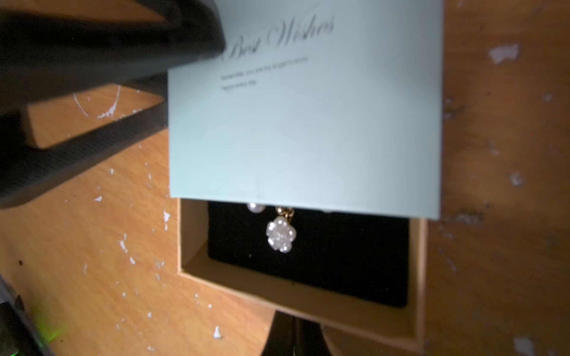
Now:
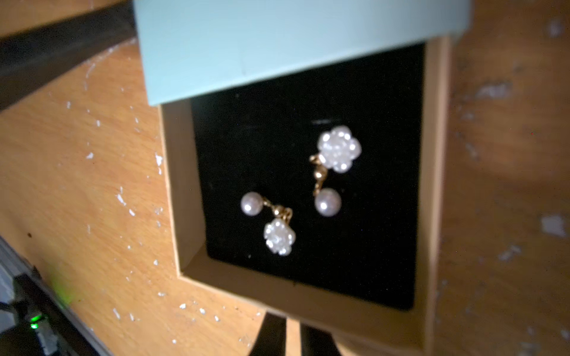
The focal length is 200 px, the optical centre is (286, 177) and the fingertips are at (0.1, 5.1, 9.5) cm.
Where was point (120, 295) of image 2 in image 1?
[107, 342]
